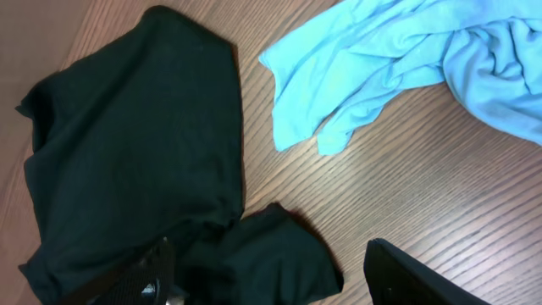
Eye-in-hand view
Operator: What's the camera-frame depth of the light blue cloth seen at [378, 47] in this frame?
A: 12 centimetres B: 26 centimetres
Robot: B
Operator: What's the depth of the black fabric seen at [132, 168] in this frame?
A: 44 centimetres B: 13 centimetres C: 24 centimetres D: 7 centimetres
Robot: A
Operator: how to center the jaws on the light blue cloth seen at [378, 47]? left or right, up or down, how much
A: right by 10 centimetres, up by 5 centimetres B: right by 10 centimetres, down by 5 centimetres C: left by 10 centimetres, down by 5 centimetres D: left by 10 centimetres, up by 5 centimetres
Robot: A
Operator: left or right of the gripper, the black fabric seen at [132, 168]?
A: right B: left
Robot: B
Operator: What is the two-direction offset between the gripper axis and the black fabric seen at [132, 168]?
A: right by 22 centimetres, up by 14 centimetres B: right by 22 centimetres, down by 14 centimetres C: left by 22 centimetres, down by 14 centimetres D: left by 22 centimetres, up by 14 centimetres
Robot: C
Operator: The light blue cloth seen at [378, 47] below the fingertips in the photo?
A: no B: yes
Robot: A
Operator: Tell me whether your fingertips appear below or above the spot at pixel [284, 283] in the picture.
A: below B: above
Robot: B
